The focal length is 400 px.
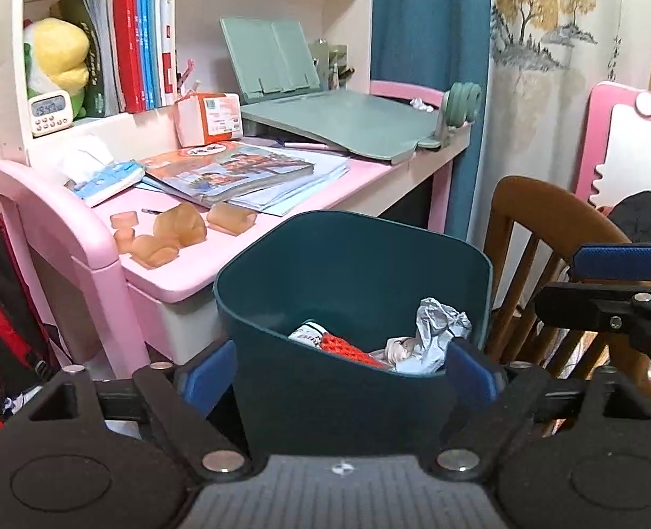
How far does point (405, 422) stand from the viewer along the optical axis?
0.28m

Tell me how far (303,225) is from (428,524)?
0.42 metres

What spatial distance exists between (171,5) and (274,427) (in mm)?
685

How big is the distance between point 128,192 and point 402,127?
56.9cm

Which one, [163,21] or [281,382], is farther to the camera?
[163,21]

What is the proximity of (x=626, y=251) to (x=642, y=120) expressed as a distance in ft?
3.70

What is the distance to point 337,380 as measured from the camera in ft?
0.90

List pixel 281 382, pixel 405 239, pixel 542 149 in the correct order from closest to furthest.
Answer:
1. pixel 281 382
2. pixel 405 239
3. pixel 542 149

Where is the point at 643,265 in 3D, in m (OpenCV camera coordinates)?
(0.155, 0.003, 0.150)

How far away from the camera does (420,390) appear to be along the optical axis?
0.853ft

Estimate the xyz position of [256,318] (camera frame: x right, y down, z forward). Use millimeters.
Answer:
(-74, 58, 422)

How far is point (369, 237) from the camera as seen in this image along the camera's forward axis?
0.47m

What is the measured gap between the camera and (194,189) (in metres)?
0.47

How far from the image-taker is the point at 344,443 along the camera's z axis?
1.036 feet

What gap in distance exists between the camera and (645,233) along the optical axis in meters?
0.75

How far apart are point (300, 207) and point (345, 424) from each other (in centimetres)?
27.3

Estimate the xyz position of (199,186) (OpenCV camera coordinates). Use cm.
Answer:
(-16.1, -9.9, 48.9)

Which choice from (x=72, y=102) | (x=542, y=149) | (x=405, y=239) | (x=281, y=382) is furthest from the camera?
(x=542, y=149)

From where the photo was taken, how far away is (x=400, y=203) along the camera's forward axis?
1485 millimetres

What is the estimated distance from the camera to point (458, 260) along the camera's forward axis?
16.81 inches

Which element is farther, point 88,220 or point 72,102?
point 72,102

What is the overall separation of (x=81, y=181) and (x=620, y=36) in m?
1.40
